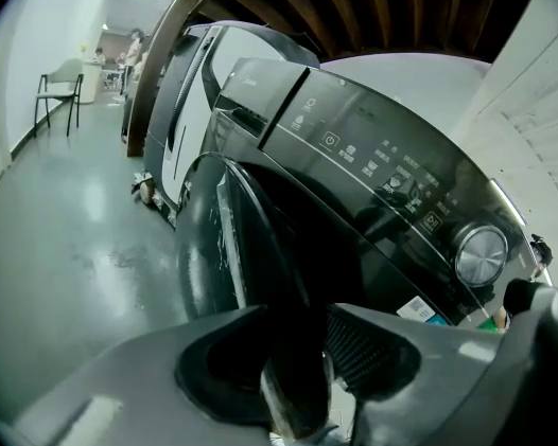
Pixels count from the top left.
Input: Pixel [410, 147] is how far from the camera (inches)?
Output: 4.4
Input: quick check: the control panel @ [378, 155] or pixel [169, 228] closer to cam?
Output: control panel @ [378, 155]
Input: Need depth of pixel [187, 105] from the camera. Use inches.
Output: 19.2
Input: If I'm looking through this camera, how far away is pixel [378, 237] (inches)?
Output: 5.7
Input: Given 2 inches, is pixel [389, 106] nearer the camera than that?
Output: No.
